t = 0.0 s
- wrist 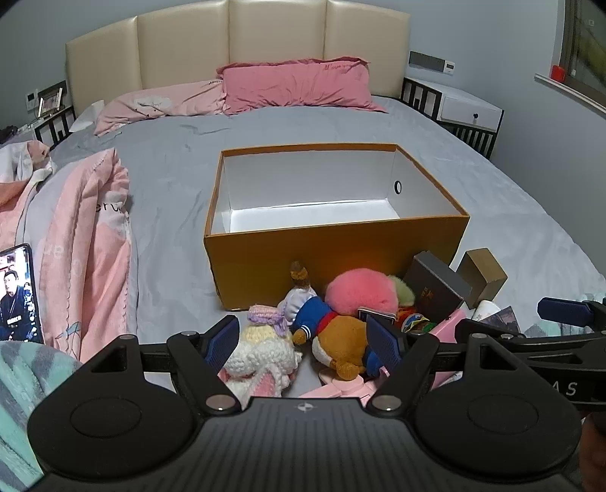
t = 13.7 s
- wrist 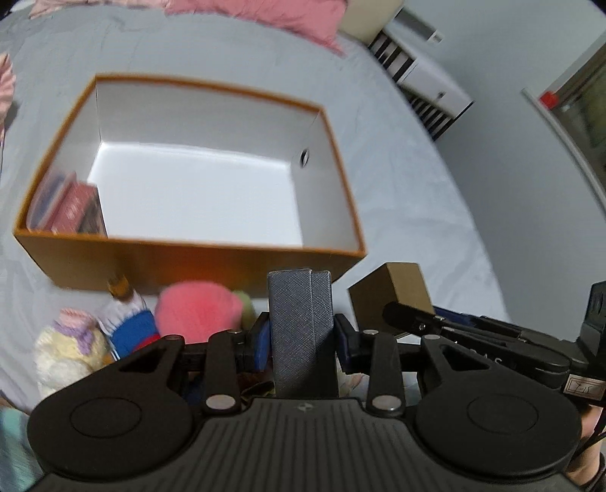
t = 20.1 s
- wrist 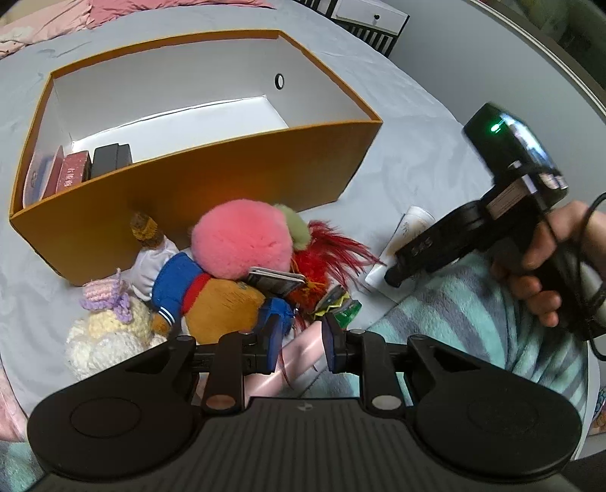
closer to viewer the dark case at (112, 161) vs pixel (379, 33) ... the dark case at (112, 161)
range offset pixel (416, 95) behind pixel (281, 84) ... 249 millimetres
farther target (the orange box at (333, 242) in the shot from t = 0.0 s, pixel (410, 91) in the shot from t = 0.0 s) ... pixel (410, 91) in the shot from t = 0.0 s
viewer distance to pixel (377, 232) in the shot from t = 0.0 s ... 276 millimetres
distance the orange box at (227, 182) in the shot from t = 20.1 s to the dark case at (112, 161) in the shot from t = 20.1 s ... 100 millimetres
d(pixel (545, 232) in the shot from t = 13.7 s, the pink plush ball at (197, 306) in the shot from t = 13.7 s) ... 1342 millimetres
